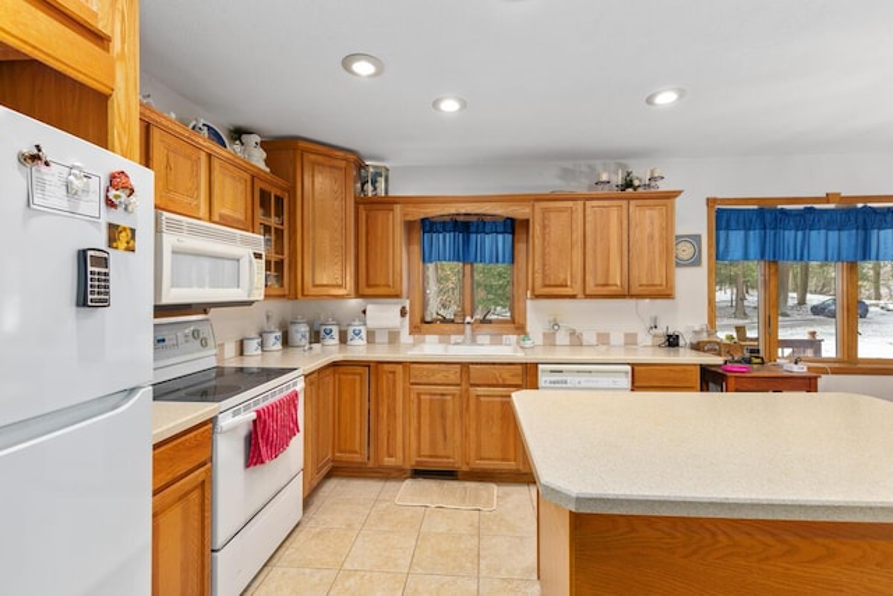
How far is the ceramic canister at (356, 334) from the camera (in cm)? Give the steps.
Opposite edges: (357, 319), (357, 345)
Actual span ~ 21.1 cm
Span in pixels = 345 - 319 = 26 px
Focal length ~ 410 px
Distance = focal length * actual span / span in pixels = 410 * 21.1 / 26 = 332.7 cm
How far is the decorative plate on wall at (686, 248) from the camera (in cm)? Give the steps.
Opposite edges: (688, 234), (688, 267)
Actual span ~ 27.1 cm
Span in pixels = 267 - 234 = 33 px
Distance = focal length * actual span / span in pixels = 410 * 27.1 / 33 = 336.7 cm
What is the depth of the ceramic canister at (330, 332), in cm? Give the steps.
Opposite edges: (329, 319), (329, 345)
Actual span ~ 20.9 cm
Span in pixels = 345 - 319 = 26 px
Distance = focal length * actual span / span in pixels = 410 * 20.9 / 26 = 329.6 cm
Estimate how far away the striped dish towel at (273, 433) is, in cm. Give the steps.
Opposite edges: (298, 391), (246, 466)
Actual span ~ 42.8 cm
Span in pixels = sqrt((298 - 246)**2 + (466 - 391)**2) = 91 px
Distance = focal length * actual span / span in pixels = 410 * 42.8 / 91 = 192.8 cm
